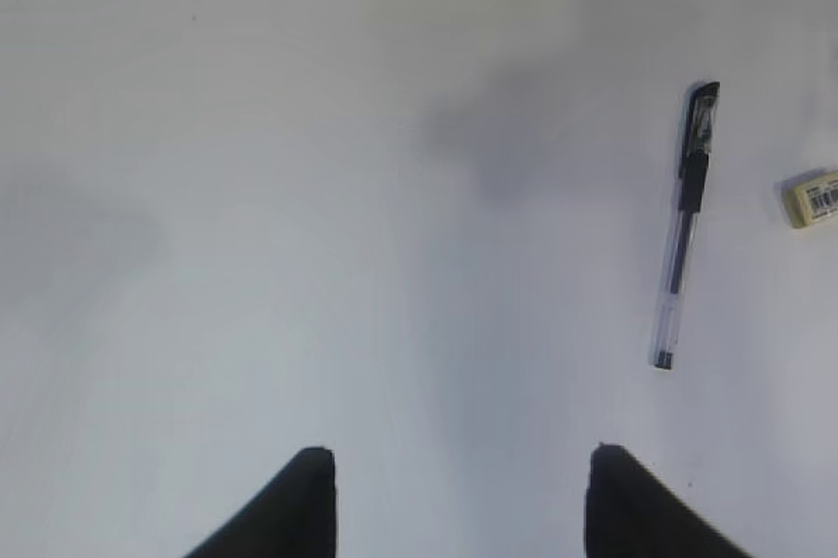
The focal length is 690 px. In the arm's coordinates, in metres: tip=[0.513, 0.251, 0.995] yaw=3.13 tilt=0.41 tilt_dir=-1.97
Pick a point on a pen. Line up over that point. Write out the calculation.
Pen: pixel (705, 99)
Spot straight below the gripper: (382, 380)
Gap right in the image: about 0.165 m
Gap up in the image: about 0.147 m
Image right, in the arm's axes = (cos(yaw), sin(yaw)) = (cos(3.13), sin(3.13)) = (-1.000, 0.012)
Image up, in the arm's axes = (-sin(yaw), cos(yaw)) = (-0.012, -1.000)
Move = gap right * image right + gap up * image up = 0.165 * (-1.000, 0.012) + 0.147 * (-0.012, -1.000) = (-0.167, -0.145) m
New position = tip + move = (0.513, 0.251) + (-0.167, -0.145) = (0.346, 0.106) m
Distance to move = sqrt((-0.167)^2 + (-0.145)^2) = 0.221 m
Lined up already (within 0.02 m)? 0.221 >= 0.02, so no
